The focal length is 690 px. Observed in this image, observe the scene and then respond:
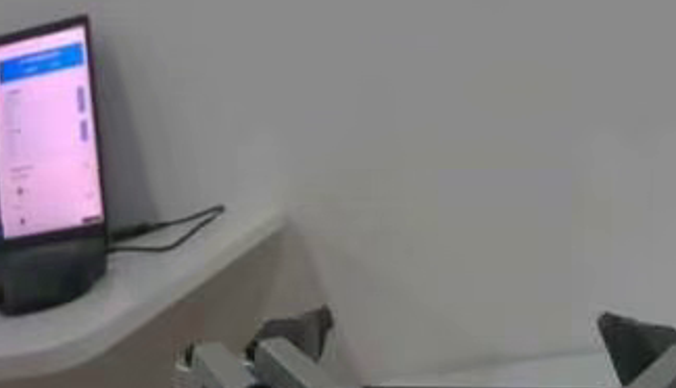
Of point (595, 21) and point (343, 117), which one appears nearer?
point (595, 21)

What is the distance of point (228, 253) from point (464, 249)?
0.782 feet

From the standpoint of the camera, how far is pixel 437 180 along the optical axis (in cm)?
70.8

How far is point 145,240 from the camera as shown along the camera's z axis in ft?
2.437

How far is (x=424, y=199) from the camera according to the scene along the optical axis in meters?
0.716

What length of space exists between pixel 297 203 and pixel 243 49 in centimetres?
17.6

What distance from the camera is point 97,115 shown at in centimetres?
77.0

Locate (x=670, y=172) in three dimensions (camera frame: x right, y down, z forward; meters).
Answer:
(0.324, -0.020, 0.629)

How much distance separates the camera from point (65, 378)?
0.912 meters

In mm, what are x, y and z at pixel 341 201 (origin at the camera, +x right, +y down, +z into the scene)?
(6, 7, 747)

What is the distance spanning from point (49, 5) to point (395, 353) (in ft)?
1.813

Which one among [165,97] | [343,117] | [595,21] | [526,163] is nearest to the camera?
[595,21]

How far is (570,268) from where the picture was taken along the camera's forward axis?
0.679 metres

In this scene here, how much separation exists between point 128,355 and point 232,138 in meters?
0.302

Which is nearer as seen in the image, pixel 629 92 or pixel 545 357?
pixel 629 92

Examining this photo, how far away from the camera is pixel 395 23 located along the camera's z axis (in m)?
0.692

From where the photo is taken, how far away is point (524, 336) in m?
0.709

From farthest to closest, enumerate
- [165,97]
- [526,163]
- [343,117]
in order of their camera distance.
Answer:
[165,97]
[343,117]
[526,163]

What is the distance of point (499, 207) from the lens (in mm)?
691

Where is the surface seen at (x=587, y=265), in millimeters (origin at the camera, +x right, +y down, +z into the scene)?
(253, 74, 673)

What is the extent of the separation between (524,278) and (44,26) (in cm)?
58.3

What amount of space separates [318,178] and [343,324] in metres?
0.164

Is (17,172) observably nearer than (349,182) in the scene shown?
No
